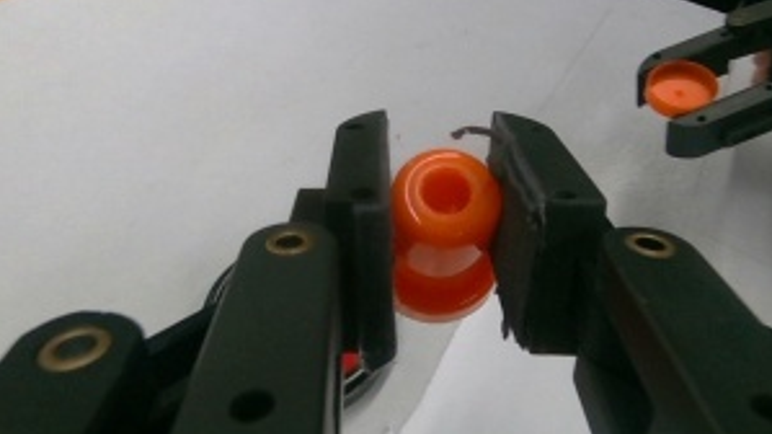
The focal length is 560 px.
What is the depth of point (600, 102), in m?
0.334
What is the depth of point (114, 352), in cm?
5.6
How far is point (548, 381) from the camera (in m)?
0.212
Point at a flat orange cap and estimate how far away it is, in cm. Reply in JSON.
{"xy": [680, 89], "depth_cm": 22.8}
